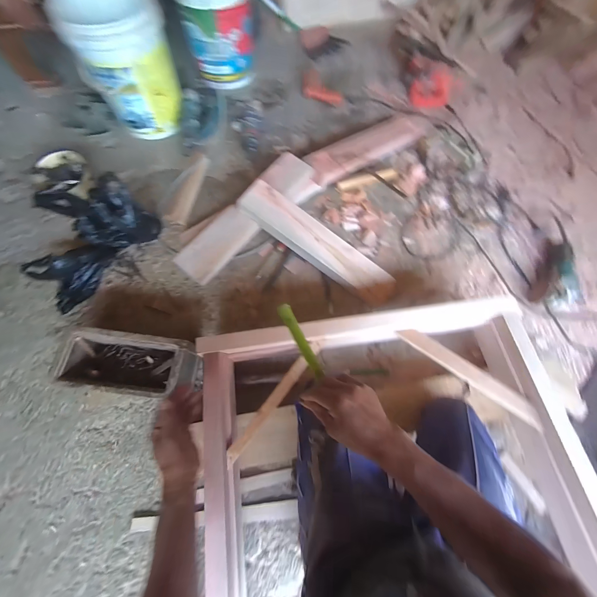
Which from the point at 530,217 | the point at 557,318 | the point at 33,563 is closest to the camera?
the point at 33,563

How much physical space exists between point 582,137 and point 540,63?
0.586m

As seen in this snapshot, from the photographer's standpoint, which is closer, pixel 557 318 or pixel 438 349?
pixel 438 349

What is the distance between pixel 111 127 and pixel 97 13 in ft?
1.287

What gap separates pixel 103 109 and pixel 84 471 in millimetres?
1289

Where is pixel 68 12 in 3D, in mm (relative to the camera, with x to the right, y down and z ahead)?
(-652, -810, 741)

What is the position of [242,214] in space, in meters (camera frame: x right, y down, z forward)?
(-0.178, -0.266, 0.826)

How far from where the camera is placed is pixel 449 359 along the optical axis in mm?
655

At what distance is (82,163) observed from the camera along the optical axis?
0.931m

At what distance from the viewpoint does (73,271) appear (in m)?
0.806

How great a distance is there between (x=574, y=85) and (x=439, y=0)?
811 millimetres

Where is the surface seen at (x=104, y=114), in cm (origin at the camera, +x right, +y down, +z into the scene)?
(-79.0, -75.0, 106.7)

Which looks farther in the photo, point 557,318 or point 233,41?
point 233,41

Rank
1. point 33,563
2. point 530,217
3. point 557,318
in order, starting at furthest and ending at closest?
point 530,217 → point 557,318 → point 33,563

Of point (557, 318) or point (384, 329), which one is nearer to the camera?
point (384, 329)

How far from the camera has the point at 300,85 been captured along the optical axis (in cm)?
121.0

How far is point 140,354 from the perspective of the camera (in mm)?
707

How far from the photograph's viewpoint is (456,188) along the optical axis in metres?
0.986

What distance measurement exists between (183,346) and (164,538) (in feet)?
1.247

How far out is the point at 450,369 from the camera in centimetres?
65.3

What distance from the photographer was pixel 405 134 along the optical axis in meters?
1.040

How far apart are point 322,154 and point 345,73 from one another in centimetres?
82.9

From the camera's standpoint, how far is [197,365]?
75.5 cm
